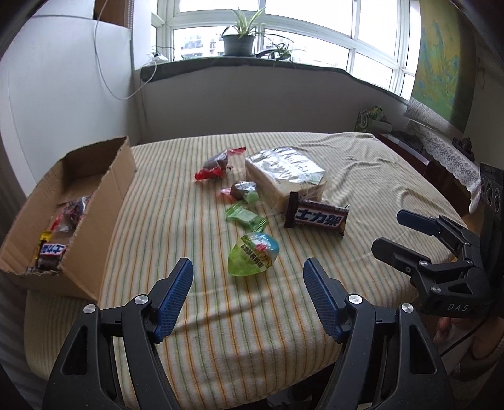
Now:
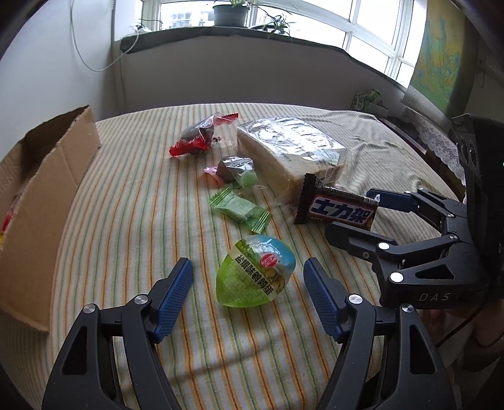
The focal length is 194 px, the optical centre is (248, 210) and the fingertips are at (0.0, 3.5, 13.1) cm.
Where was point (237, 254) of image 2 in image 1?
[241, 243]
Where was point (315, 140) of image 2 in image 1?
[301, 166]
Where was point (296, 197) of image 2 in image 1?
[285, 208]
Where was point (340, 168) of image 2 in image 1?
[321, 186]
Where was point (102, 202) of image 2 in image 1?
[146, 212]
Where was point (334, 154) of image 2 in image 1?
[316, 176]
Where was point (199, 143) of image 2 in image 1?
[217, 172]
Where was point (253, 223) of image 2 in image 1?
[254, 226]
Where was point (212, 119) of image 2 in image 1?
[226, 152]
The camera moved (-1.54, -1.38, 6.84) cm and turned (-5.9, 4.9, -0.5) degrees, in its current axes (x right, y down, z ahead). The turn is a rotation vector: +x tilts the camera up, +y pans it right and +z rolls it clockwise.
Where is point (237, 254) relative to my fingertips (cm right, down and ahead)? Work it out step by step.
In image 1: (241, 243)
Lens distortion: small
Without the rotation = (241, 243) rotated by (5.9, -4.9, 0.5) degrees = (224, 223)
Parallax in y = 223 - 254 = -31 px
Pixels from centre = 223 - 210 = 13 px
Depth = (focal length * move down - pixels from centre * move ahead) / parallax = (194 * (-1.38) - 13 * 6.84) / (-31) = (-267.72 - 88.92) / (-31) = -356.64 / (-31) = 11.5 cm
Right of the camera = (x - centre x) * depth / focal length = (237 - 248) * 11.5 / 194 = -0.7 cm
Down from the camera = (y - centre y) * depth / focal length = (254 - 210) * 11.5 / 194 = 2.6 cm
From the fingertips = (right, down, depth) - fingertips = (-0.7, 2.6, 11.5) - (0.0, 3.5, 13.1) = (-0.7, -0.9, -1.6) cm
Between the fingers? maybe
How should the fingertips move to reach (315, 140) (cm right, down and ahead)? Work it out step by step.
In image 1: (301, 166)
Lens distortion: too large to triangulate
Depth by eye ~ 17.2 cm
Right of the camera ~ 6.5 cm
Down from the camera ~ -6.8 cm
From the fingertips = (right, down, depth) - fingertips = (6.5, -6.8, 17.2) - (0.0, 3.5, 13.1) = (6.5, -10.3, 4.1) cm
Between the fingers? no
